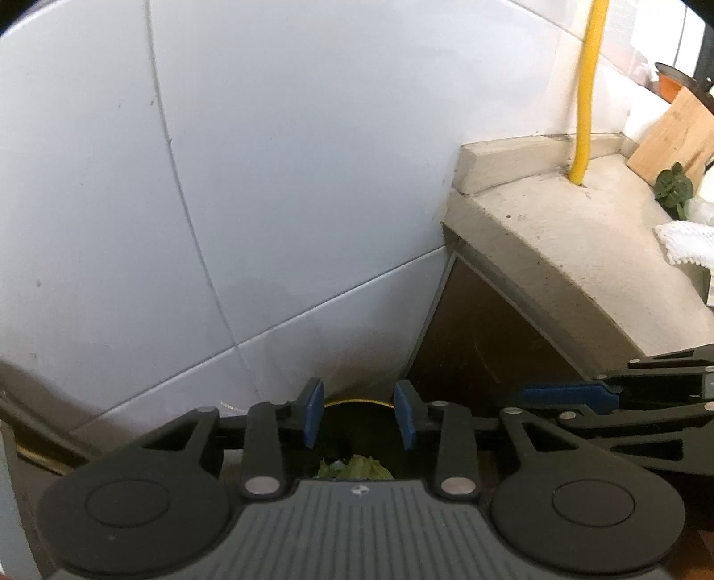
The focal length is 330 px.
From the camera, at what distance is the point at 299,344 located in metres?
0.291

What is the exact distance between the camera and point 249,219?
6.78 inches

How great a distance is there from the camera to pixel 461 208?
266mm

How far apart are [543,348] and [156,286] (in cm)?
30.9

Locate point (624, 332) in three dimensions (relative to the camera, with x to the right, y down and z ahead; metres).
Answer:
(0.186, 0.016, 0.178)

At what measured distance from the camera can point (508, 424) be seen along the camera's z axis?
0.274 feet

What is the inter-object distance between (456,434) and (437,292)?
0.314 meters

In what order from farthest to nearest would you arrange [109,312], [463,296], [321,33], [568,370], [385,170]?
1. [463,296]
2. [568,370]
3. [385,170]
4. [109,312]
5. [321,33]

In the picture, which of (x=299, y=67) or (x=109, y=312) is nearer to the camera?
(x=299, y=67)

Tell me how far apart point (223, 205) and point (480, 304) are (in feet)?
0.870

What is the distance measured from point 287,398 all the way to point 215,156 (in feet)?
0.899

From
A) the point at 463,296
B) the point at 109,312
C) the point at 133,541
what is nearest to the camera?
the point at 133,541

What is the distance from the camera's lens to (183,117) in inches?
4.34

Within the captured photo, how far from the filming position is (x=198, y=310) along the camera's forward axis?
0.634 feet

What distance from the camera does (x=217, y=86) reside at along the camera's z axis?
0.109 m

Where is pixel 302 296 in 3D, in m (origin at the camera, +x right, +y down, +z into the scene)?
(-0.042, -0.010, 0.249)

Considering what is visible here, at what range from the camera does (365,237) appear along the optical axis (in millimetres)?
244

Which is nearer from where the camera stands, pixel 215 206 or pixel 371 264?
pixel 215 206

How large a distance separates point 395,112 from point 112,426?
0.309 metres

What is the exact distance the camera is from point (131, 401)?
7.98 inches

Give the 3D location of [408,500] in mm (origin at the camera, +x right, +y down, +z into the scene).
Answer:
(9, 35, 54)

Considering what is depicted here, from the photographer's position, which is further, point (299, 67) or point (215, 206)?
point (215, 206)

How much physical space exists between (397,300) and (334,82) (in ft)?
0.775
